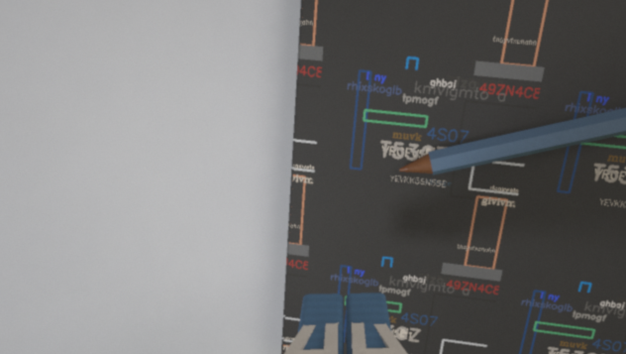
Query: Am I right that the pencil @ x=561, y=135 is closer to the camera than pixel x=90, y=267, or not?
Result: Yes
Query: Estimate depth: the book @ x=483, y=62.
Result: 12.1 cm
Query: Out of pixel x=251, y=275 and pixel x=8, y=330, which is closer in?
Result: Pixel x=251, y=275
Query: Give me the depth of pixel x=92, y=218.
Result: 17.6 cm
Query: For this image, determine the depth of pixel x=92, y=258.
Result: 18.1 cm
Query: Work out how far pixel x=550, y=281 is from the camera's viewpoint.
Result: 13.4 cm
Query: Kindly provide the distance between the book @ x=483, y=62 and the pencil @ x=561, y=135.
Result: 3.2 cm
